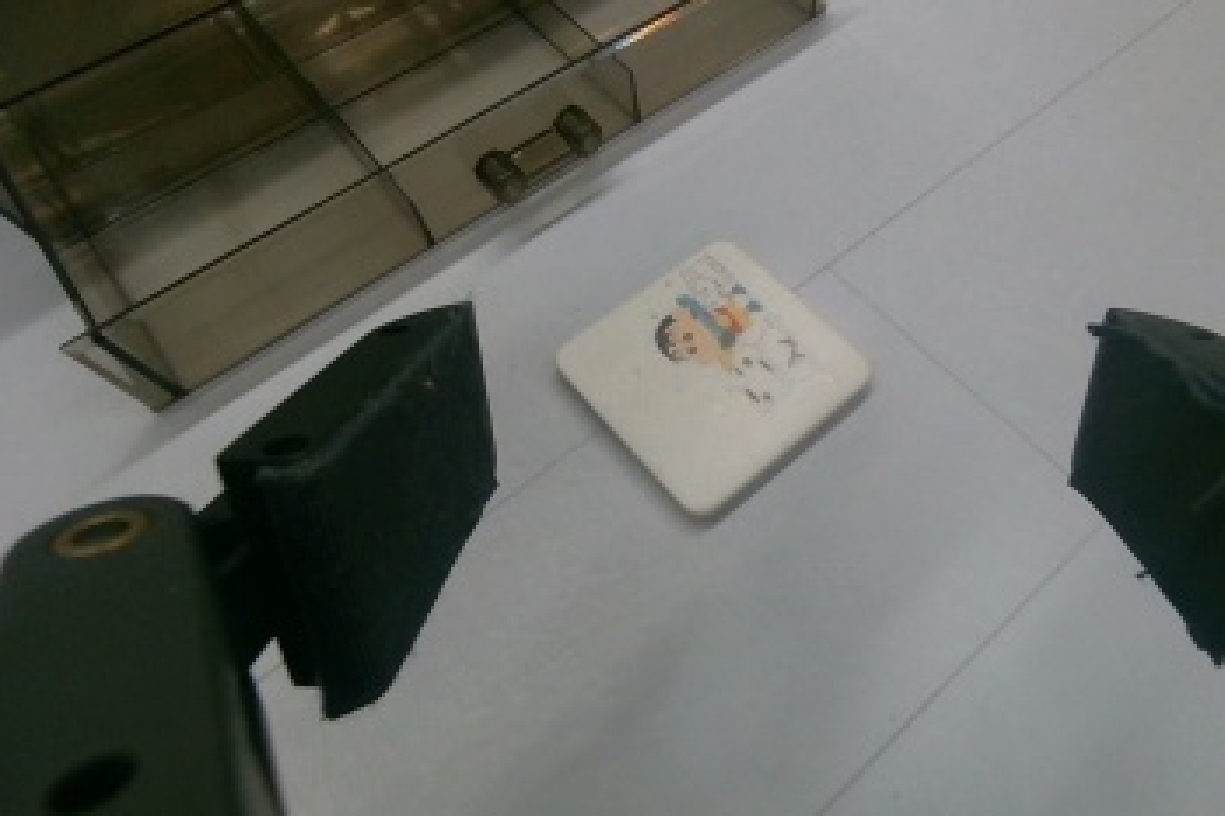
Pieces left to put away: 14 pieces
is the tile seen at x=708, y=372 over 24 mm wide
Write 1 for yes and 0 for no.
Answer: 1
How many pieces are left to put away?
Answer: There are 14 pieces left to put away.
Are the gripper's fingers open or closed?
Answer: Open, spread apart
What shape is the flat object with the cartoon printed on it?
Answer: Square with rounded corners
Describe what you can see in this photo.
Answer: A small off-white piece with a colourful cartoon print lies on a pale surface marked with thin lines, between two dark gripper fingers. Behind it, at the upper left, is a see-through brownish plastic container with dividers and a handle on its front.
